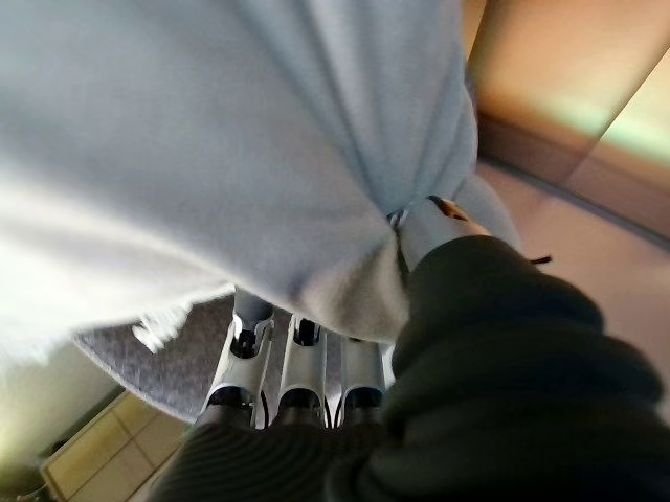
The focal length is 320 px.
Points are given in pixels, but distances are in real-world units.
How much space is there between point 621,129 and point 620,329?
21.64 inches

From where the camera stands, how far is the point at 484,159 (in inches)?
46.59

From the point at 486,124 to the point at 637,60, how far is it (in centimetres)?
39.3

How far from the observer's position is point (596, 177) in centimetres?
101.1

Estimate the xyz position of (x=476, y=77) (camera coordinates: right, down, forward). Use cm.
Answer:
(44.2, -55.8, 101.0)

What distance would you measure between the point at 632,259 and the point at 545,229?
246 millimetres

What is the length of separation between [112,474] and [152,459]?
0.139 metres

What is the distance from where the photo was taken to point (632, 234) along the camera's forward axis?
3.291ft

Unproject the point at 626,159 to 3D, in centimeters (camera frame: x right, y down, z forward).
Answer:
(84.0, -28.0, 93.2)

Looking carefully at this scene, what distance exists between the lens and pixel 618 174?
97.2 cm

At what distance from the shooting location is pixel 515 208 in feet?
3.497

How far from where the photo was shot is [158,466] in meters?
1.129

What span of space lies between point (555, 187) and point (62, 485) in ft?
6.549

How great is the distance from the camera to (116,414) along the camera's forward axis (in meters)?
1.227

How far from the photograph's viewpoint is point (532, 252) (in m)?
0.980

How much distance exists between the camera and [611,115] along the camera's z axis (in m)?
0.876

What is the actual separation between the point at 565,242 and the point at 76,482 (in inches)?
71.57

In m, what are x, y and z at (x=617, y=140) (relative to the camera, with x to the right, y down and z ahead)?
(0.800, -0.329, 0.916)
